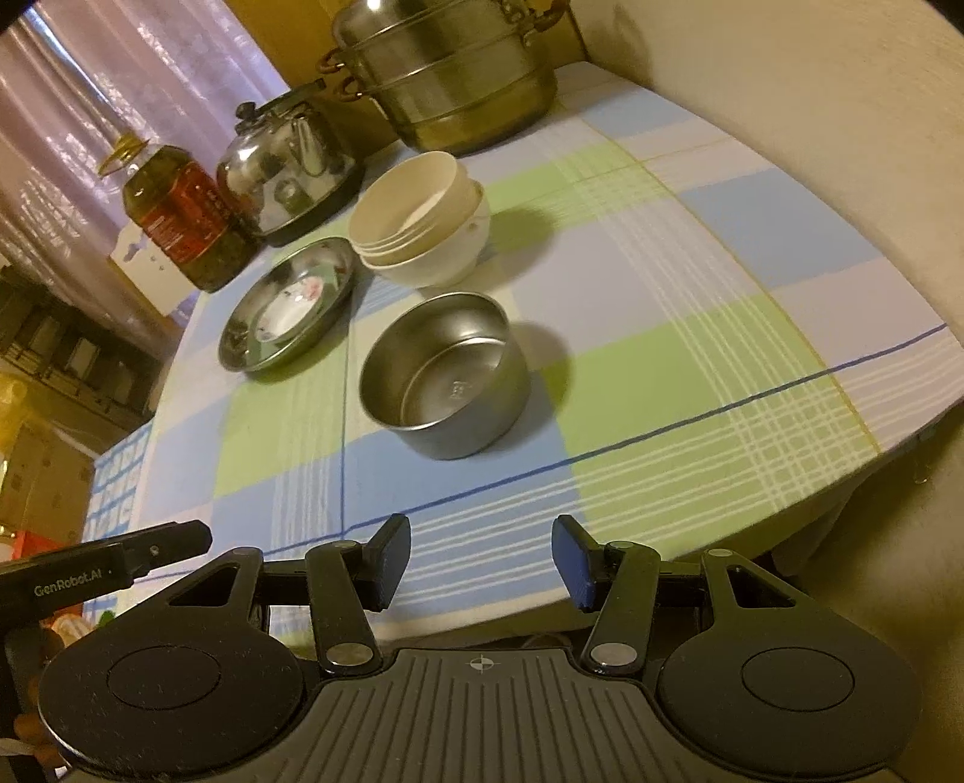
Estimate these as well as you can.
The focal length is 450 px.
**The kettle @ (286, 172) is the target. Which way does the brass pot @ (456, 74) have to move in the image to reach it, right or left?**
Left

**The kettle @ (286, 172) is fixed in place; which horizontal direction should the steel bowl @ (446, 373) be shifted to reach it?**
Left

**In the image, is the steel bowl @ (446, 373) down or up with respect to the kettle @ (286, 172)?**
Down

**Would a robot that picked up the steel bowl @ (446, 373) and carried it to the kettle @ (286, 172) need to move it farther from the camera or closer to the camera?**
Farther

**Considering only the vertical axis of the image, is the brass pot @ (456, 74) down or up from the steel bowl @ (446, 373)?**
Up

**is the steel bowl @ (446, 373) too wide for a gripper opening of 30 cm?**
No

